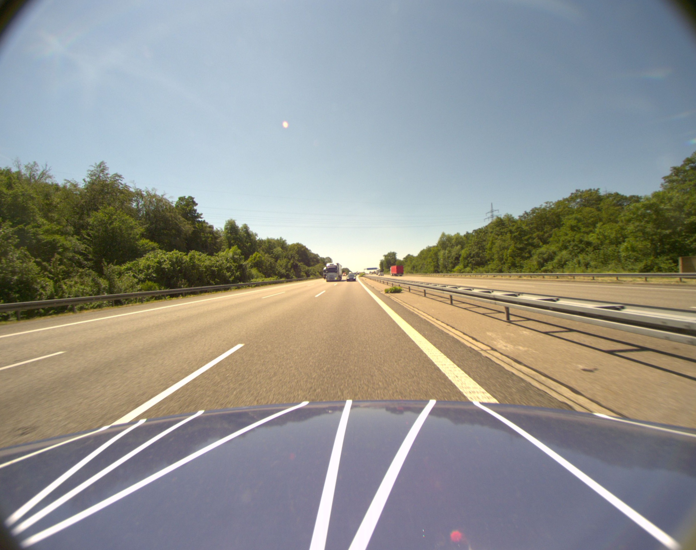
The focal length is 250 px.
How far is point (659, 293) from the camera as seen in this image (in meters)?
12.8

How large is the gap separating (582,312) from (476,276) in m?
42.5

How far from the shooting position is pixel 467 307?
10.2 metres

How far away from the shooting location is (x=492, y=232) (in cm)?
5301

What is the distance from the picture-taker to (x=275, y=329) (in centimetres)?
759

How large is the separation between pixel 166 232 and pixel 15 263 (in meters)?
51.8

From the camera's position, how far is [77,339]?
711 centimetres

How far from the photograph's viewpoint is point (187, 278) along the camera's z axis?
25523mm

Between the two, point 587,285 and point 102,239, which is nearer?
point 587,285

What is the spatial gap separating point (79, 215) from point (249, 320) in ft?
180

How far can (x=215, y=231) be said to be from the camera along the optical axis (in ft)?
249

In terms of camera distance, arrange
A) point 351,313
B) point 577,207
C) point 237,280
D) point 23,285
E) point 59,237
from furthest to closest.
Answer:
1. point 577,207
2. point 237,280
3. point 59,237
4. point 23,285
5. point 351,313

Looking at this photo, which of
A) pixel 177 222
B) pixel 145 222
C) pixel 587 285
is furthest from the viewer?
pixel 177 222

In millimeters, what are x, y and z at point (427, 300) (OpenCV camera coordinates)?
(4308, 1390, 13441)

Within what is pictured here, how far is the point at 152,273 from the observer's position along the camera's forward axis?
76.0ft

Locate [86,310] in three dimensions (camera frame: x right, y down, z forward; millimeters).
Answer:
(-15903, 2177, 15048)

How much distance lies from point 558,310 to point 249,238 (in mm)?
80147

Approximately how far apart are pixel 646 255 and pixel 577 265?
6.23 meters

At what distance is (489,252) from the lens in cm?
4536

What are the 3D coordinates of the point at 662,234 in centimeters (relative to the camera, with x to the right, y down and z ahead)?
(2657, -344, 2075)

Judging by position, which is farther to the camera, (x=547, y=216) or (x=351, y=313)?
(x=547, y=216)

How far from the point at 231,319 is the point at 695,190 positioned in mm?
40719

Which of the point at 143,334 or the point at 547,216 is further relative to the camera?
the point at 547,216
